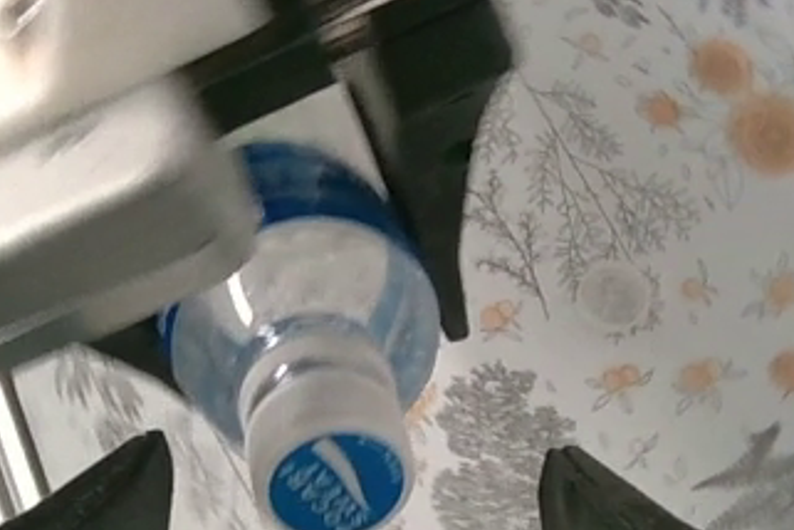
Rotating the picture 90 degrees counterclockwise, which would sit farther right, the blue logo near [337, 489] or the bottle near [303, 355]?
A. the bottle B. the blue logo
B. the blue logo
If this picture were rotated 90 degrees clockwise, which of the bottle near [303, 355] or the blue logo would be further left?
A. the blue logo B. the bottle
A. the blue logo
